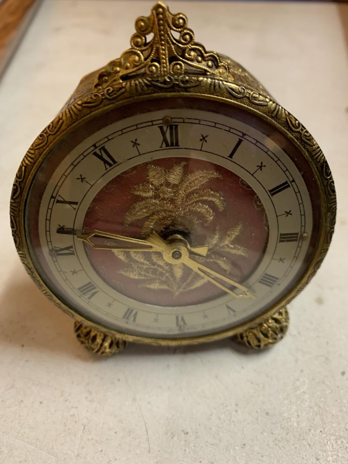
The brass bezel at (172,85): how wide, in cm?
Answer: 7.2 centimeters
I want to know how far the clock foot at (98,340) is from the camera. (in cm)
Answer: 17.1 centimeters
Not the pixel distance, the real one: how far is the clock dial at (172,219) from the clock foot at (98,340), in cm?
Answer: 4.5 centimeters
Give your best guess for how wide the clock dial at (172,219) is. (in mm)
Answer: 68 millimeters
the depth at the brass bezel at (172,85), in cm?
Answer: 13.3 centimeters
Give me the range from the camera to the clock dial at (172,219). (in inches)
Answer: 5.9 inches
